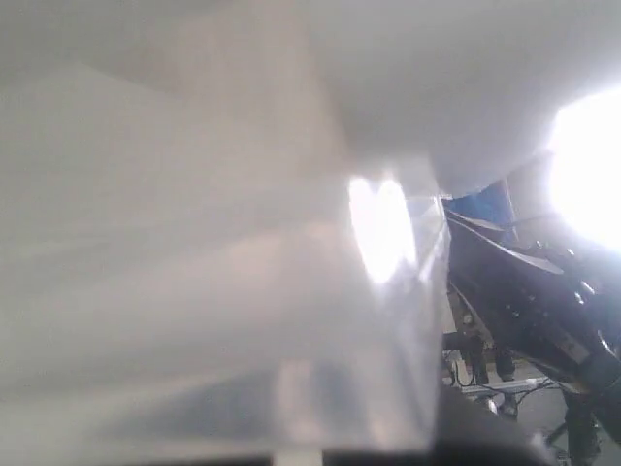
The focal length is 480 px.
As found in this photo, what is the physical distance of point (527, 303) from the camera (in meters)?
0.287

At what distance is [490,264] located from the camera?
29.2cm

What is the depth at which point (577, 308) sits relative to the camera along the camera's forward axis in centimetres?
28.6

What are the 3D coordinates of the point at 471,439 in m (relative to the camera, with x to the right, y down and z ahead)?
(0.018, 0.026, 0.054)

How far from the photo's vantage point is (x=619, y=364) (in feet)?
0.923

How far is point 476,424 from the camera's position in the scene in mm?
59

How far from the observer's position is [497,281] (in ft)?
0.952

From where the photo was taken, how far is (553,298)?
28.6 cm

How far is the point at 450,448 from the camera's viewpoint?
0.170ft

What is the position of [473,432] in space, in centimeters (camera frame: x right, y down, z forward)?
(1.9, 2.6, 5.6)

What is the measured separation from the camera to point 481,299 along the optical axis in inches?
11.41

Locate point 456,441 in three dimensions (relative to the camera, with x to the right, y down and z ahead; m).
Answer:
(0.016, 0.026, 0.054)
